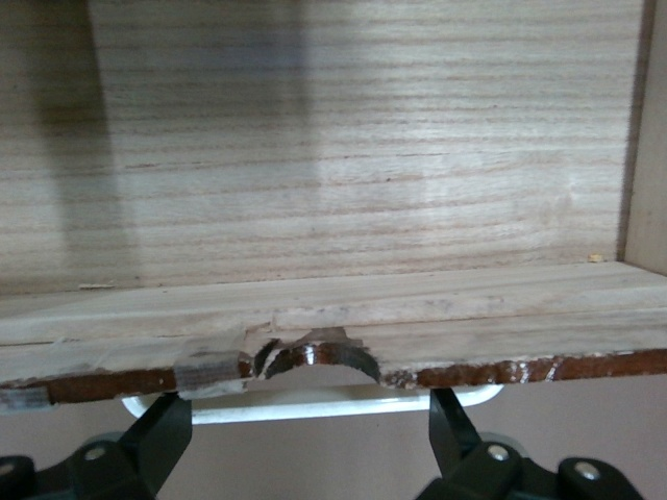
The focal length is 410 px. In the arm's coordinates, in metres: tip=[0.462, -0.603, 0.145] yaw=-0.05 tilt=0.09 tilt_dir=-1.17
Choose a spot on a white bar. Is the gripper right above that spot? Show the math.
White bar: at (350, 400)
Going straight down, the gripper lands at: (311, 396)
Offset right in the image ≈ 0.016 m
Offset up in the image ≈ -0.002 m
Image right, in the arm's axes = (cos(yaw), sin(yaw)) = (cos(-0.05), sin(-0.05)) = (0.999, -0.050)
Image up, in the arm's axes = (-sin(yaw), cos(yaw)) = (0.050, 0.999)
Move = offset right × image right + offset up × image up = 0.016 × (0.999, -0.050) + (-0.002) × (0.050, 0.999) = (0.016, -0.003) m
Goal = tip + move = (0.462, -0.603) + (0.016, -0.003) = (0.478, -0.606) m
Distance to move = √(0.016² + (-0.003)²) = 0.016 m
Lined up (within 0.02 m)? 0.016 < 0.02, so yes
